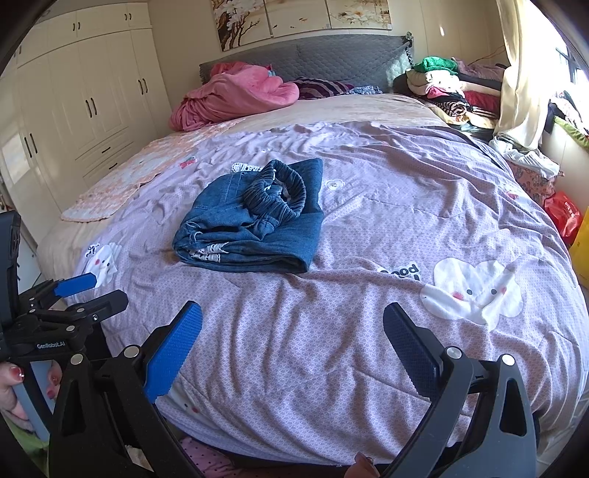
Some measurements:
Could you figure out which of the surface at (157, 211) and the elastic waistband near (278, 193) is farther away? Answer in a sentence.
Of the two, the surface at (157, 211) and the elastic waistband near (278, 193), the farther is the surface at (157, 211).
Taking the surface at (377, 354) as the reference, how far behind it is the surface at (152, 307) in depth? Answer in a sentence.
The extra depth of the surface at (152, 307) over the surface at (377, 354) is 0.083 m.
Which is farther from the spot the photo was taken from, the surface at (401, 304) or the striped pillow near (324, 88)? Answer in a sentence.
Ranking the surface at (401, 304) and the striped pillow near (324, 88) by depth, the farther comes out as the striped pillow near (324, 88).
depth from camera for the grey headboard near (313, 59)
Answer in a sentence.
The z-distance from the camera to the grey headboard near (313, 59) is 1.553 m.
Find the depth of the surface at (186, 330). Tell me briefly.
The depth at the surface at (186, 330) is 0.092 m.
Figure out the depth difference between the surface at (329, 108) and the closer surface at (271, 434)
Answer in a sentence.
The distance from the camera to the surface at (329, 108) exceeds that to the surface at (271, 434) by 0.888 m.
Estimate the real-world distance between the surface at (152, 307) and the grey headboard near (313, 59). Answer in a sentence.
Between the surface at (152, 307) and the grey headboard near (313, 59), the distance is 2.213 m.
